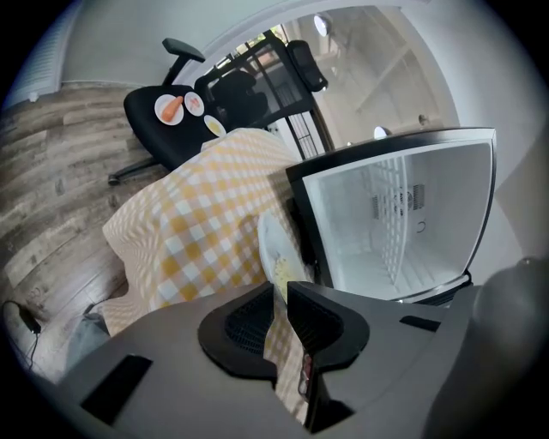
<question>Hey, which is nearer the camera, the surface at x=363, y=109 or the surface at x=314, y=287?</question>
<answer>surface at x=314, y=287</answer>
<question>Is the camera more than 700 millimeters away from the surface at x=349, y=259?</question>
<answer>nope</answer>
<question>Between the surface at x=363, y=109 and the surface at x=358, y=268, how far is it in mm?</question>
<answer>4094</answer>
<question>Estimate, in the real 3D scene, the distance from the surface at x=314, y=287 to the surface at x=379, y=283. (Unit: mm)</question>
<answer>379</answer>
